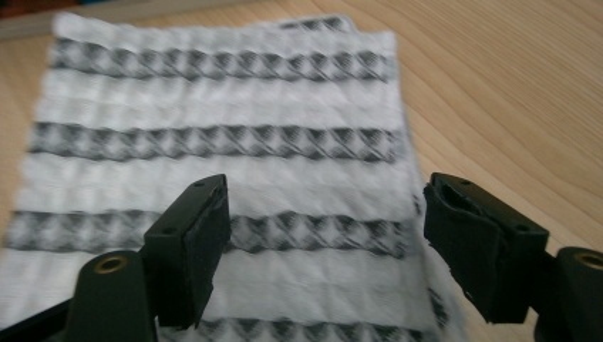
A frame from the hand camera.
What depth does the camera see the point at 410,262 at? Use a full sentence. The depth of the point at 410,262 is 4.4 in.
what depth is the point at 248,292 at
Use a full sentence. The point at 248,292 has a depth from the camera of 4.2 in.
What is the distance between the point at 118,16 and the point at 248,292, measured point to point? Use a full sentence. The distance from the point at 118,16 to the point at 248,292 is 6.0 in.
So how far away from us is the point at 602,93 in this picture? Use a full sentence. The range from the camera to the point at 602,93 is 5.9 in.
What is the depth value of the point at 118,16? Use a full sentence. From the lens, the point at 118,16 is about 6.2 in away.
